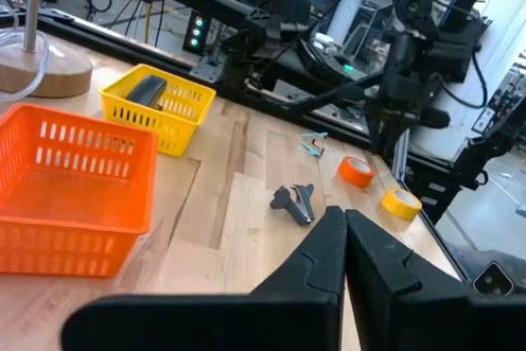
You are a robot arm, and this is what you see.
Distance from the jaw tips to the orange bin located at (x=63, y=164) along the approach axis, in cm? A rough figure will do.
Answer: 21 cm.
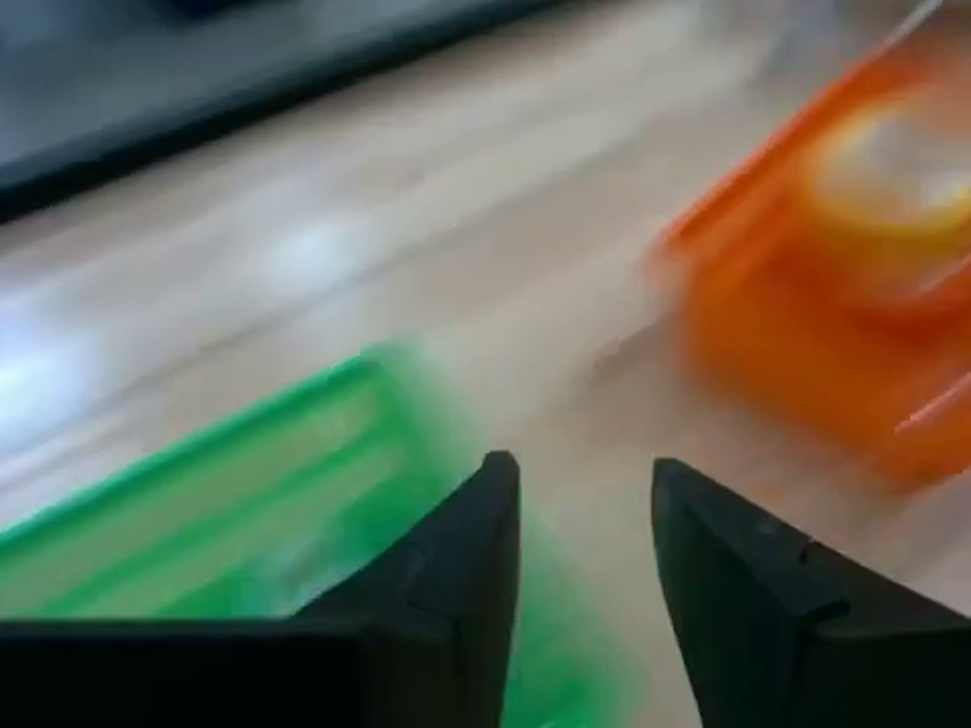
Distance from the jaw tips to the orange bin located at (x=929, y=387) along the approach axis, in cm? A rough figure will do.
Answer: 11 cm.
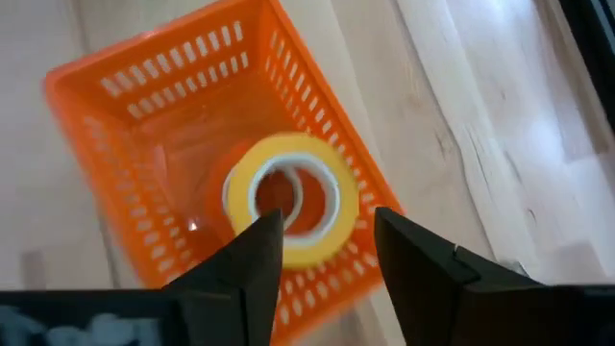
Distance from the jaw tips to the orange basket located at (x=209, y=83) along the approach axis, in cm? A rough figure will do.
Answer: 9 cm.
